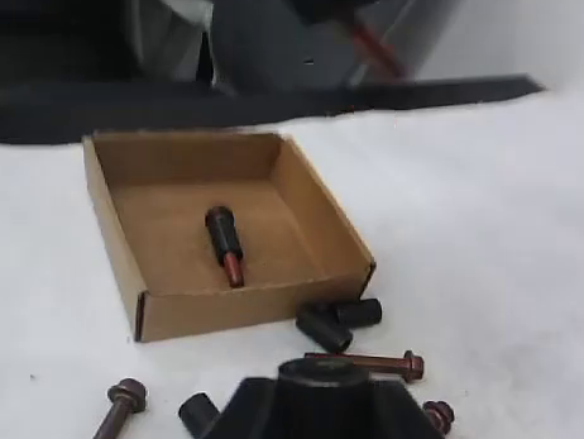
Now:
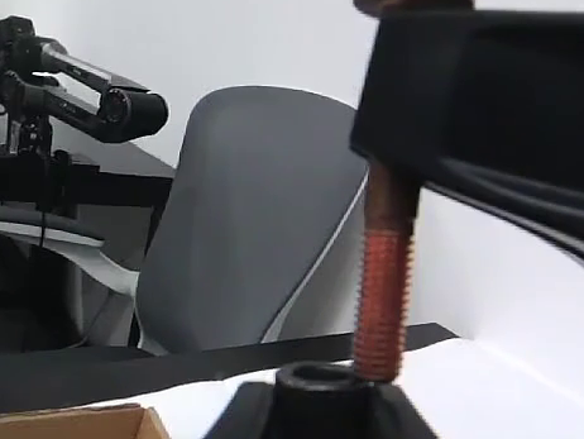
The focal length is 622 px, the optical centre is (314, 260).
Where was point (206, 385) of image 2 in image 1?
[319, 122]
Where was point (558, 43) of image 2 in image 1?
moved
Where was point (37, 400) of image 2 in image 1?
[180, 124]
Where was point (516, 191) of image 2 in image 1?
moved
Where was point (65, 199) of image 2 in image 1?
out of view
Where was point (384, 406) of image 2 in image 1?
on the gripper
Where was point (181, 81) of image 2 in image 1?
out of view
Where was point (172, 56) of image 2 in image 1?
out of view
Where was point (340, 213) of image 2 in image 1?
out of view
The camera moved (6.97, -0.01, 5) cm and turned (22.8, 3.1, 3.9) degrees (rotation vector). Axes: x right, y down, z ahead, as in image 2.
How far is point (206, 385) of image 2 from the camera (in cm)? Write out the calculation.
Same point in image 1: (319, 122)
Lens distortion: small
With the camera's turn undone = (319, 122) rotated by (-22.8, -3.1, -3.9) degrees = (284, 374)
Disparity in x = 284 - 206 = 78 px
Pixels from centre = 284 - 314 = -30 px
Depth = (focal length · move right - pixels from centre · move ahead) / disparity = (622 · 6.97 - (-30) · 5) / 78 = (4335.34 - (-150)) / 78 = 4485.34 / 78 = 57.5 cm
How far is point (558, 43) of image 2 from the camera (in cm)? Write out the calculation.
Same point in image 1: it moved, so can't triangulate
Depth by eye ≈ 8.6 cm
